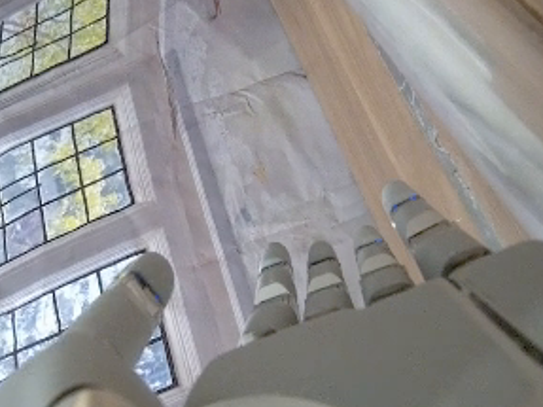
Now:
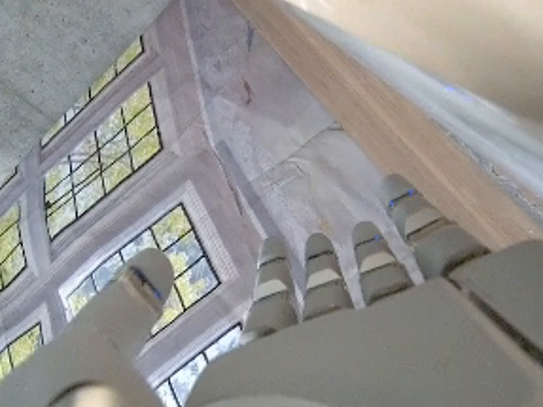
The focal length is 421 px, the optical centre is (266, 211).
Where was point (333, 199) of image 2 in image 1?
[277, 148]
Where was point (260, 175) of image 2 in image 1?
[205, 99]
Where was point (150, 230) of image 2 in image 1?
[71, 126]
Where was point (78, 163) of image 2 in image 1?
[10, 34]
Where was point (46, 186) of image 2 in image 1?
out of view
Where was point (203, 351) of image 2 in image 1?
[98, 270]
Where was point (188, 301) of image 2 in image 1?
[94, 214]
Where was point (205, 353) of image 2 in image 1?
[100, 272]
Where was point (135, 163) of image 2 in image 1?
[73, 51]
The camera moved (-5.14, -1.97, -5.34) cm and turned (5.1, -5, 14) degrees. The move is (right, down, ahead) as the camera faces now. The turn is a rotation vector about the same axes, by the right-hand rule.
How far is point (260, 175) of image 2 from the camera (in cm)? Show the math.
Match in image 1: (205, 99)
Lens distortion: small, but non-square pixels can throw off triangulation
Estimated depth ≈ 70.7 cm
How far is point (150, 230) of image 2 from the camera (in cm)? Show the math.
Match in image 1: (71, 126)
Lens distortion: small, but non-square pixels can throw off triangulation
Estimated depth ≈ 74.0 cm
